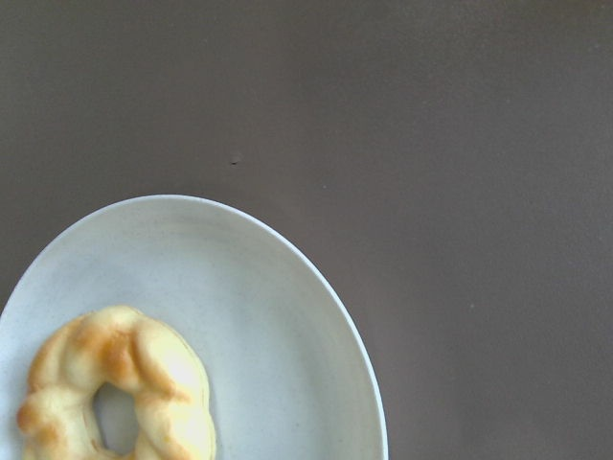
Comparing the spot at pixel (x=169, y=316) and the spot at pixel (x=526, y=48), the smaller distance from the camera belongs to the spot at pixel (x=526, y=48).
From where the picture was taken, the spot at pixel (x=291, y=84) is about 208 mm away.
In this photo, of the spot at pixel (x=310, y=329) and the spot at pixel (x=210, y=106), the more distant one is the spot at pixel (x=210, y=106).
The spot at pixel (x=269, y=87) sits 211 mm from the camera.
